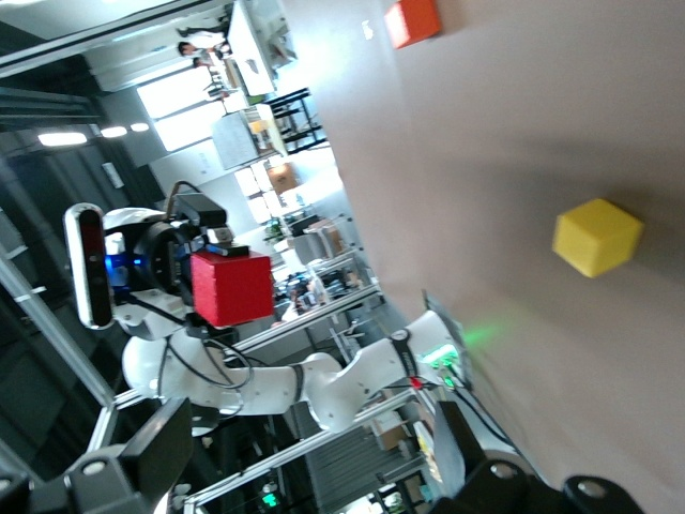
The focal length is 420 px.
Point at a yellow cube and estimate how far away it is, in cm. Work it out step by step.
Location: (595, 235)
Edge pixels: (559, 216), (629, 258)
Apparent size = sqrt((629 - 559)**2 + (258 - 216)**2) = 82 px
Real size ~ 7.8 cm
Depth = focal length * real size / apparent size = 420 * 7.8 / 82 = 40.0 cm
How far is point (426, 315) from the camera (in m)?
1.127
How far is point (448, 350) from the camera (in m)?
1.061
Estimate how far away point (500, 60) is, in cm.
47.3
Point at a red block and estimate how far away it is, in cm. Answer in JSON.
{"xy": [412, 20], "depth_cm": 55.0}
